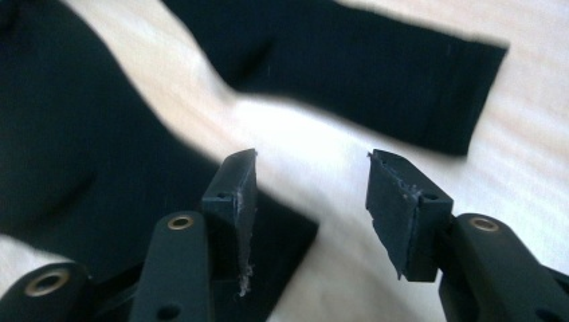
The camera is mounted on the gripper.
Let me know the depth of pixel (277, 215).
13.3 centimetres.

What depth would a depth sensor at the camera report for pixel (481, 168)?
13.3 centimetres.

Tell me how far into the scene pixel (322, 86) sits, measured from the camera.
15.8 centimetres.

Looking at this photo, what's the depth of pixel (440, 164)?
13.5 centimetres.

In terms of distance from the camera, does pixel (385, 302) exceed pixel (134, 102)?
No.

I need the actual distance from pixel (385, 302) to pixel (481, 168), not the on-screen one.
7.5 centimetres.

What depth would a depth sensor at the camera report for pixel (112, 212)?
14.1 centimetres.

